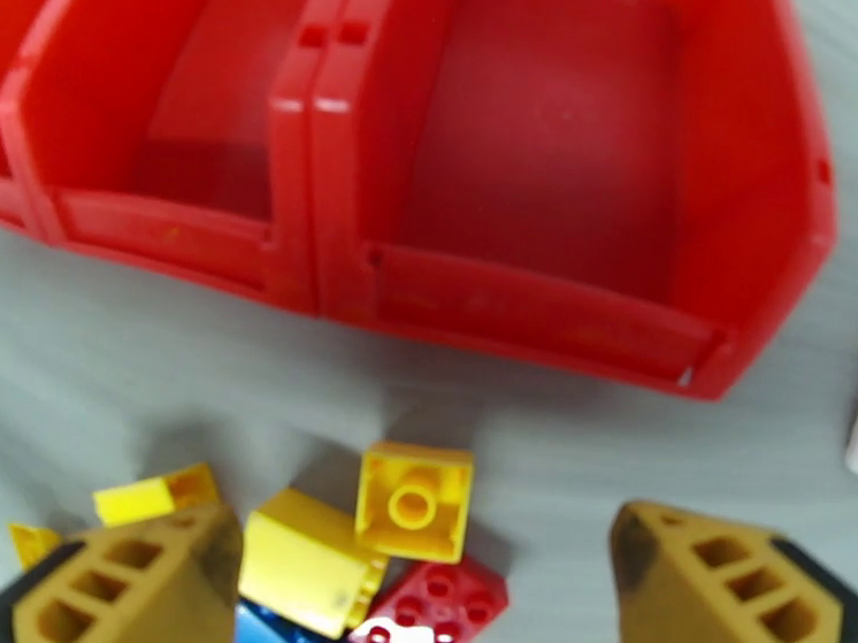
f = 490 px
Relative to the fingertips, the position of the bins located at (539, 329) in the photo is higher.
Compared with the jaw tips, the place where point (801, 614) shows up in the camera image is lower.
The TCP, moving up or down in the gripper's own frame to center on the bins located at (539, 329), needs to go 2.3 centimetres up.
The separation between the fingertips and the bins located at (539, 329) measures 5.6 centimetres.
